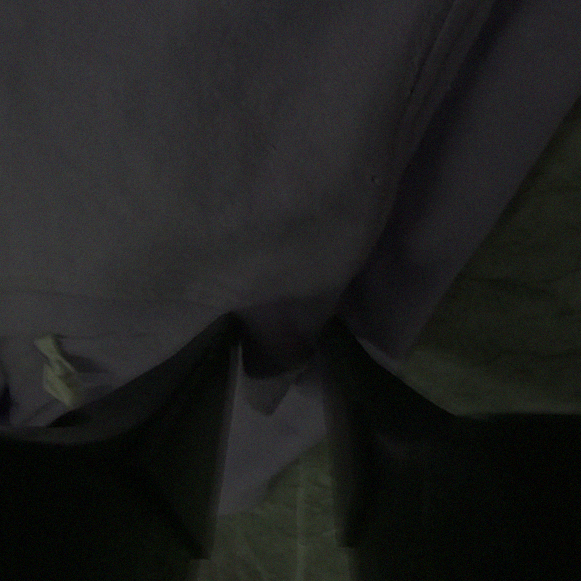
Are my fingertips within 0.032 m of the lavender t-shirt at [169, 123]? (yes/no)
No

